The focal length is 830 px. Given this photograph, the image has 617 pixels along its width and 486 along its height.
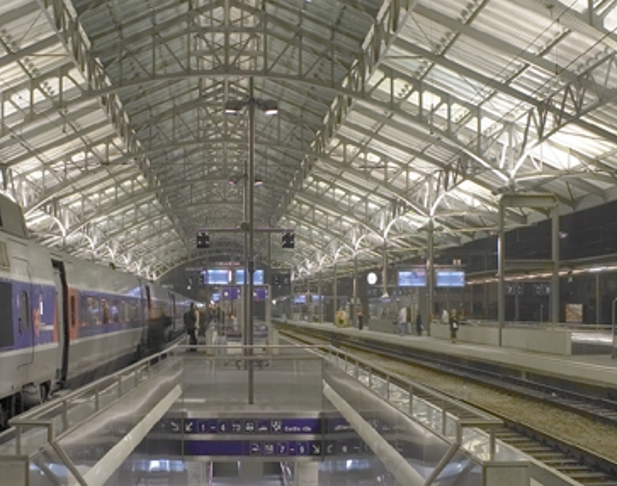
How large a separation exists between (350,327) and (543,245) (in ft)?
82.6

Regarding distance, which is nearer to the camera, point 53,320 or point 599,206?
point 53,320

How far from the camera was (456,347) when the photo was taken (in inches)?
1495

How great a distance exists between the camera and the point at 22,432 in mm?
5068

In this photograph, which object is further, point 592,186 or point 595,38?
point 592,186

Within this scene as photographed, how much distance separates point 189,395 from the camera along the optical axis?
1772cm

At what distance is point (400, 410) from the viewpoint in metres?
8.67

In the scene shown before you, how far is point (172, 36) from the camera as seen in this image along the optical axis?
29575mm

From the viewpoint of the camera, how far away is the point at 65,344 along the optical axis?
17361 mm

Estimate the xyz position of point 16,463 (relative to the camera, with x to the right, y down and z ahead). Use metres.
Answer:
(-1.73, 1.31, 4.76)

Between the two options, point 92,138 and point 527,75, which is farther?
point 92,138

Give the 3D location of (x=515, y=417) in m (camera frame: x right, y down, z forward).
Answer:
(4.35, 3.68, 17.80)

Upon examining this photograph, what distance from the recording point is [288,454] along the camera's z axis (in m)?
16.6

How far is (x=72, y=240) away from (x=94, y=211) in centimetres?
479

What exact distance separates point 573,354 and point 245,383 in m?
17.5

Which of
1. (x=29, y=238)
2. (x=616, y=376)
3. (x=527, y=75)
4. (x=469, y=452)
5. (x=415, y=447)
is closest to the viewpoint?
(x=469, y=452)

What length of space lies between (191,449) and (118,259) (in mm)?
54554

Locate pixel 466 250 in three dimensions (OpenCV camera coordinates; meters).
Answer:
(11.17, 0.60, 60.58)

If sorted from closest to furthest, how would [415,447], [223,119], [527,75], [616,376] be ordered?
[415,447] < [616,376] < [527,75] < [223,119]

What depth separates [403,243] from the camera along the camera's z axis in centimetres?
6349

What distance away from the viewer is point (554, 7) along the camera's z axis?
770 inches

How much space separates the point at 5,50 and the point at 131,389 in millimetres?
18375

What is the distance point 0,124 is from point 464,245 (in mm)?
39349
